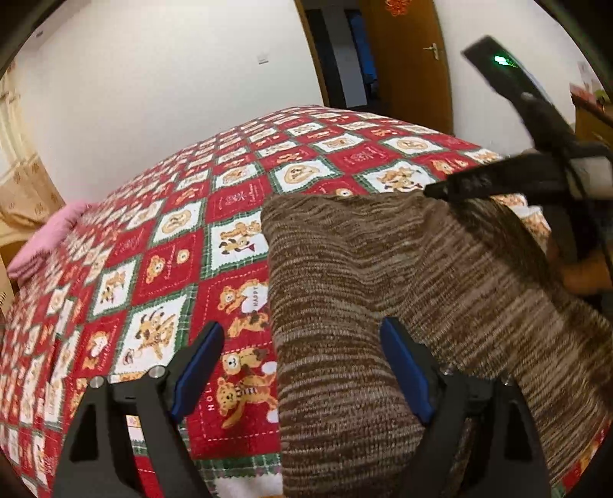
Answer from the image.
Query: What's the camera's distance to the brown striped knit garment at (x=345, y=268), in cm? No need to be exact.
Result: Around 14 centimeters
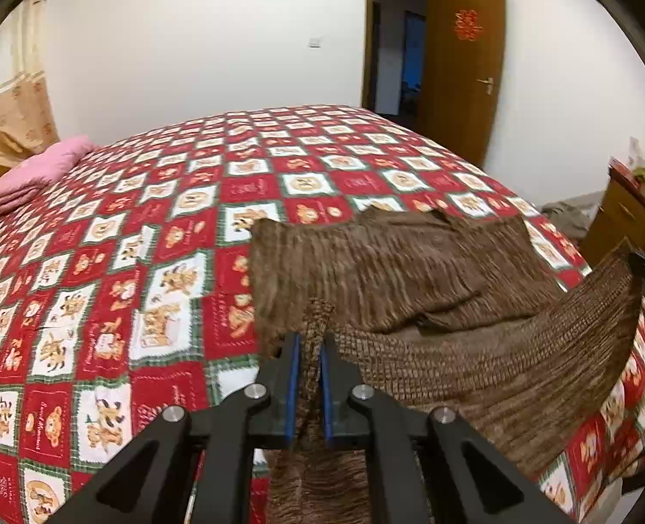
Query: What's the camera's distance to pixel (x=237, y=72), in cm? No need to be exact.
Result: Around 155 centimeters
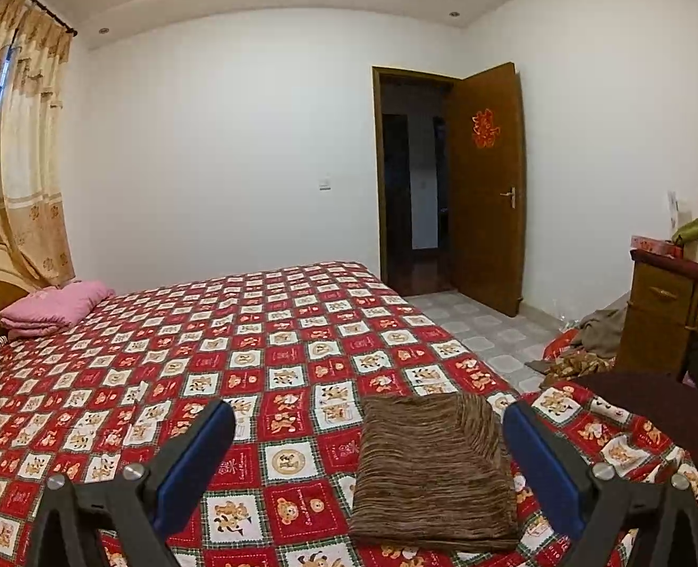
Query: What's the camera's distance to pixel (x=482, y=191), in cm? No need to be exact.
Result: Around 250 centimeters
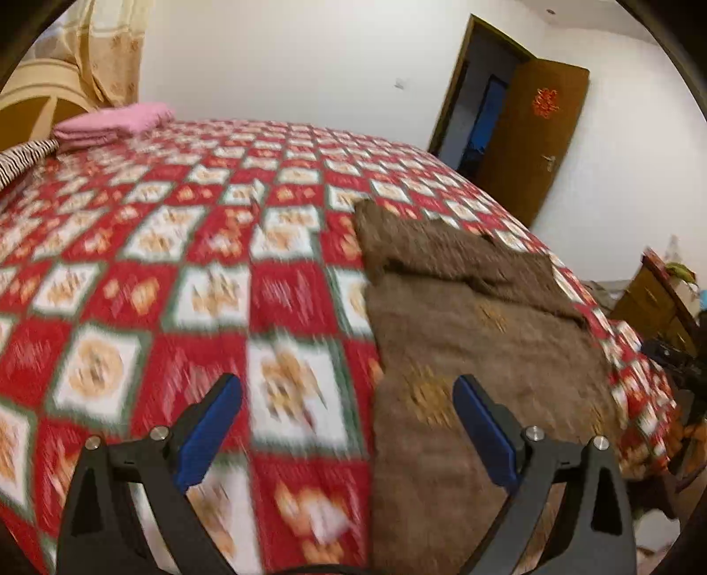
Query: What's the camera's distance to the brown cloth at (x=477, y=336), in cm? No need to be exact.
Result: Around 26 centimeters
